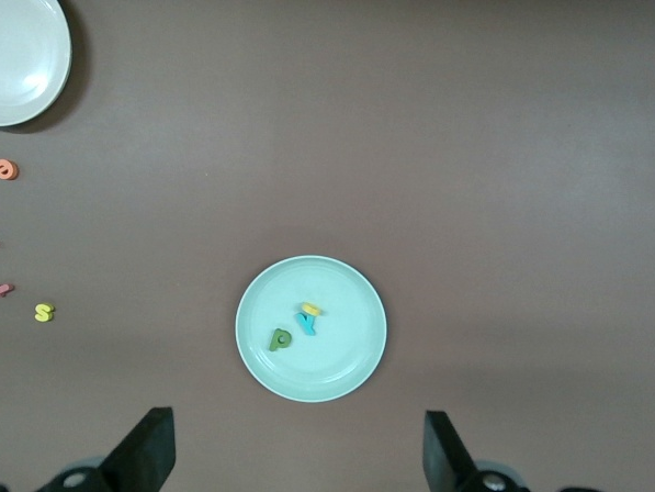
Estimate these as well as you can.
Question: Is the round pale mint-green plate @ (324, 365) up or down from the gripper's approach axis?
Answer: Shift down.

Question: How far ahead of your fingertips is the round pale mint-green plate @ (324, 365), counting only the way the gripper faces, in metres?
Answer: Close to 0.408 metres.

